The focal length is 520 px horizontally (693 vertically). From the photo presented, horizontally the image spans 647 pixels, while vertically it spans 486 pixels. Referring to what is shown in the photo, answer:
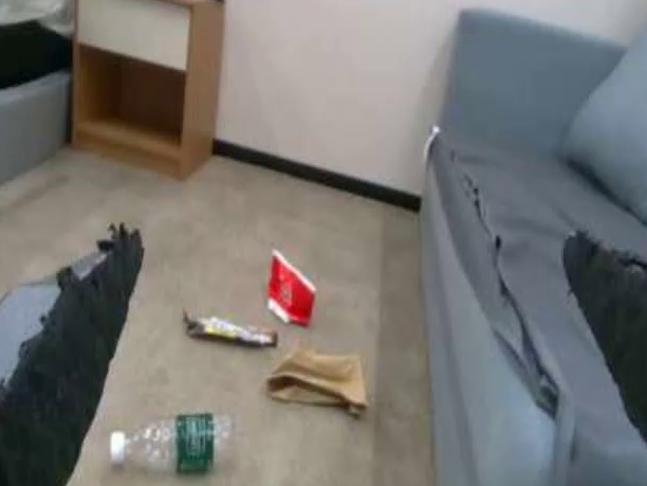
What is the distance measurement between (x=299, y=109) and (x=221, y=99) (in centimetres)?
30.8

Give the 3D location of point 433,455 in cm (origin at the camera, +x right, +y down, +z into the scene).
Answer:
(20.0, 28.9, 93.6)

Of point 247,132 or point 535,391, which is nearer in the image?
point 535,391

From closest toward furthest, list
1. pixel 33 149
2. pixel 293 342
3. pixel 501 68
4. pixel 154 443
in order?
1. pixel 154 443
2. pixel 293 342
3. pixel 33 149
4. pixel 501 68

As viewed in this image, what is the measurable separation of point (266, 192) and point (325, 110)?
1.113 ft

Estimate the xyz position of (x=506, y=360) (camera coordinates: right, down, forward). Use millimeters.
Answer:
(204, 98, 576)

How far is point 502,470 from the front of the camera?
524mm

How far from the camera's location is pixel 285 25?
189.5 cm

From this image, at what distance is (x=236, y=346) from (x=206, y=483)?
1.012ft

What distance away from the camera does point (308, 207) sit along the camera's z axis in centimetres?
177.4

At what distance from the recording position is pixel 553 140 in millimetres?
1673

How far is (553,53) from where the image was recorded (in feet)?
5.41

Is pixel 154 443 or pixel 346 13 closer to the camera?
pixel 154 443

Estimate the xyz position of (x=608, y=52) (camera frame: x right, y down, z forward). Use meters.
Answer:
(0.882, -0.442, 1.612)

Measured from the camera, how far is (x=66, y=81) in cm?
165.9

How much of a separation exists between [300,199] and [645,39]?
3.587 ft

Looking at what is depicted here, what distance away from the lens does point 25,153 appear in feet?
4.85

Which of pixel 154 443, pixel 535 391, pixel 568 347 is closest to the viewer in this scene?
pixel 535 391

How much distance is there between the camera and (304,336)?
1145 mm

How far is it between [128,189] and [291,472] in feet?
3.29

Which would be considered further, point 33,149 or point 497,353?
point 33,149

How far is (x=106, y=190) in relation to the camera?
1532mm

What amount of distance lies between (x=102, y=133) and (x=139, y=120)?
19.5 cm
